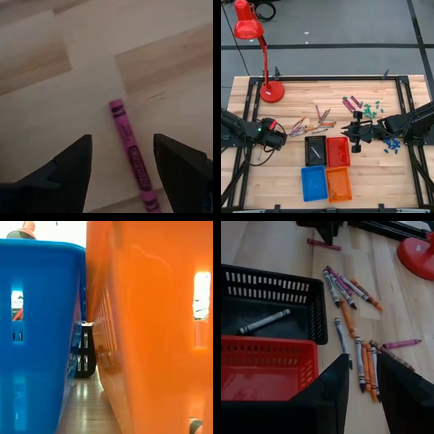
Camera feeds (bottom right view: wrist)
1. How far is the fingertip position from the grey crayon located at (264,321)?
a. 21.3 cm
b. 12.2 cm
a.
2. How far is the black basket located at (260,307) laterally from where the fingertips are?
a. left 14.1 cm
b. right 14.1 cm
a.
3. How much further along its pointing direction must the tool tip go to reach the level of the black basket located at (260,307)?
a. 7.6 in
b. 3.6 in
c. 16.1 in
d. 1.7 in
a.
